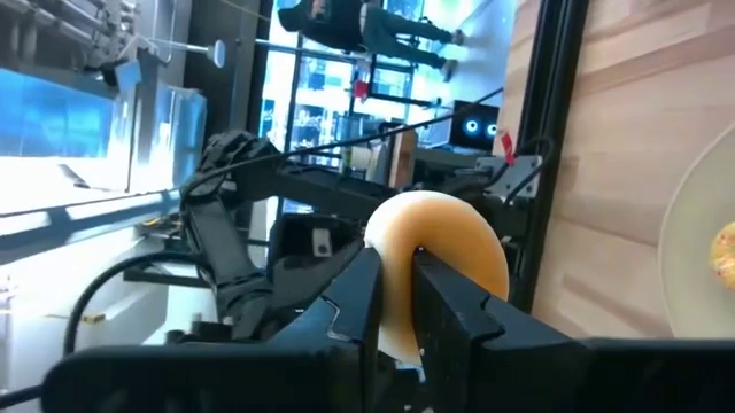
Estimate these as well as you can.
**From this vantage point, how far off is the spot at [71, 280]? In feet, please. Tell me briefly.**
Measured from the camera, the spot at [71, 280] is 9 feet away.

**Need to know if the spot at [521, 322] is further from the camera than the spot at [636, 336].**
no

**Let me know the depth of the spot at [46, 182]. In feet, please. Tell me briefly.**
The distance from the camera to the spot at [46, 182] is 9 feet.

